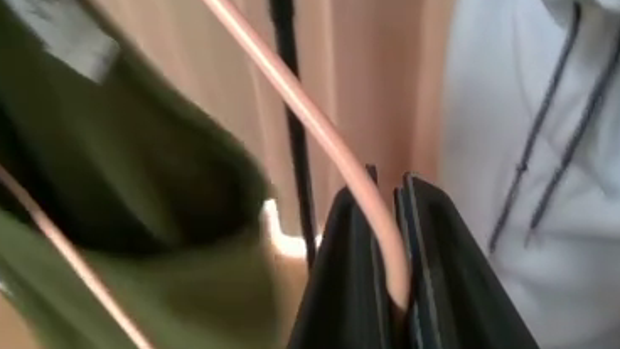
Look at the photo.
Question: Which of these two is further from the camera: pixel (524, 263), pixel (326, 21)?
Answer: Pixel (326, 21)

Question: Which of pixel (171, 68) and pixel (469, 157) is at the front, depth-wise?
Answer: Pixel (469, 157)

Question: Looking at this photo, is pixel (615, 267) or pixel (445, 24) farther from where the picture was taken?
Answer: Pixel (445, 24)

Question: What's the spatial distance between pixel (155, 4) and pixel (445, 24)?
Answer: 43.4 centimetres

Question: Guess how far pixel (155, 4) is from the lens.
Answer: 86.1 centimetres

Question: Work out how far pixel (171, 68) is from pixel (469, 157).
Answer: 61.5 centimetres

